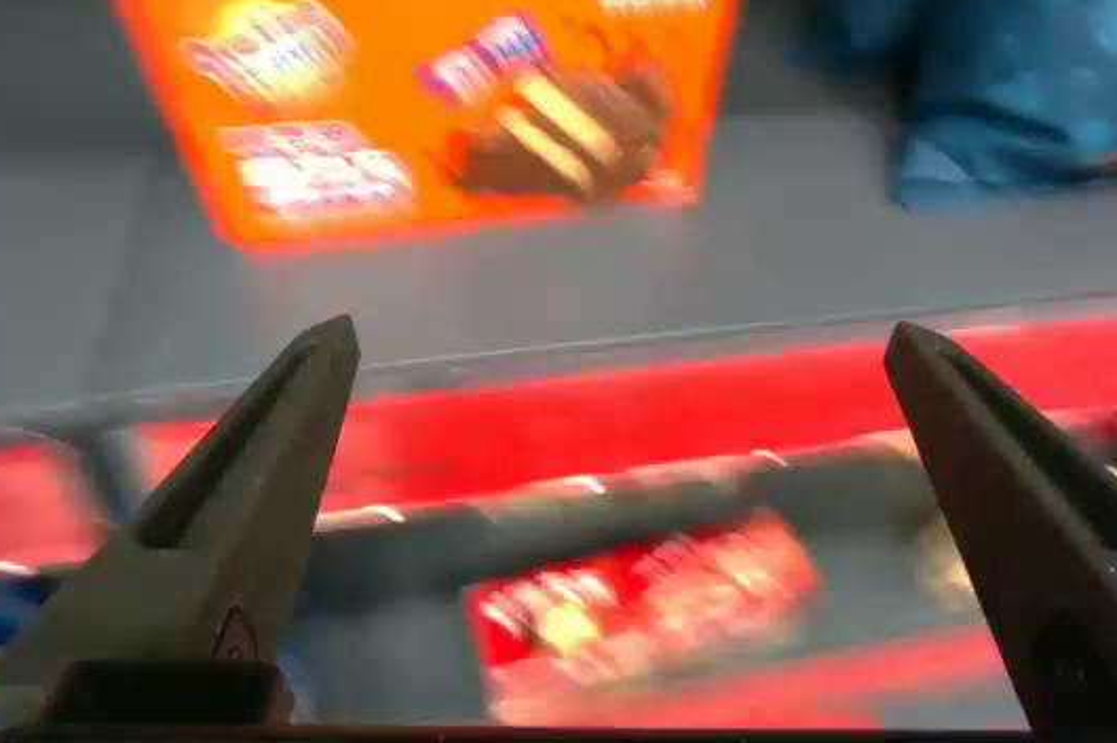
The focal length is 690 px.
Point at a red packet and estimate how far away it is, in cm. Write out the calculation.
Pixel: (611, 617)
Opposite edges: (485, 662), (814, 569)
Span in the image = sqrt((814 - 485)^2 + (662 - 569)^2) = 342 px
Physical span: about 27.2 cm
Depth = focal length * physical span / span in the image = 690 * 27.2 / 342 = 54.9 cm
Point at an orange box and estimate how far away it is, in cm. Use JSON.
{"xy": [391, 110], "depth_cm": 27.2}
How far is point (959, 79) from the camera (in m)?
0.310
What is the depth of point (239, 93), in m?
0.252
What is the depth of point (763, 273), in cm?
27.9
